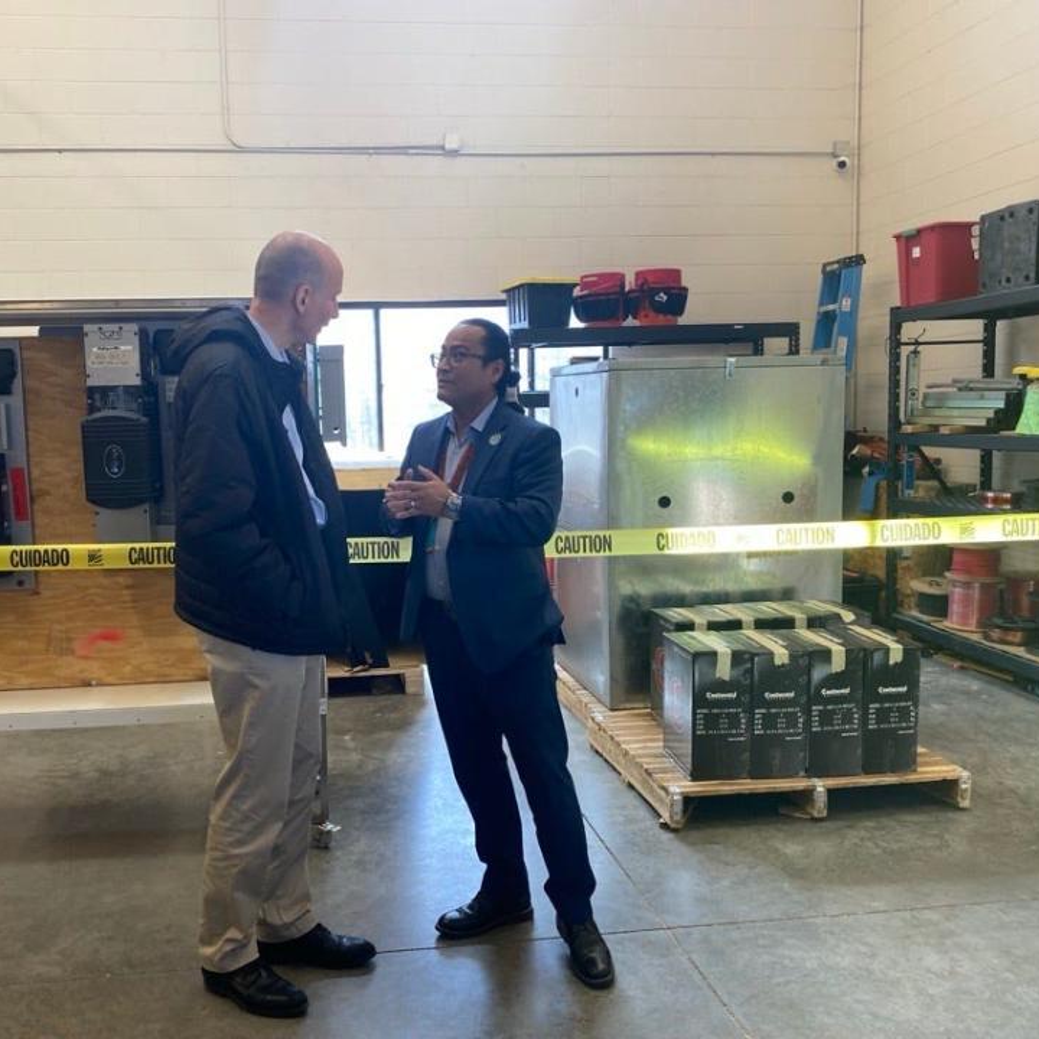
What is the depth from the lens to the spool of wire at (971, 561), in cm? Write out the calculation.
Edges: (950, 562), (1000, 562)
Physical size across the line of sight ≈ 27.1 cm
Apparent size = 1000 - 950 = 50 px
Focal length ≈ 1000 px
Depth = focal length * physical size / apparent size = 1000 * 27.1 / 50 = 542.0 cm
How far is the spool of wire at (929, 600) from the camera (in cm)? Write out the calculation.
Edges: (931, 577), (931, 618)
Physical size across the line of sight ≈ 23.6 cm
Apparent size = 618 - 577 = 41 px
Depth = focal length * physical size / apparent size = 1000 * 23.6 / 41 = 575.6 cm
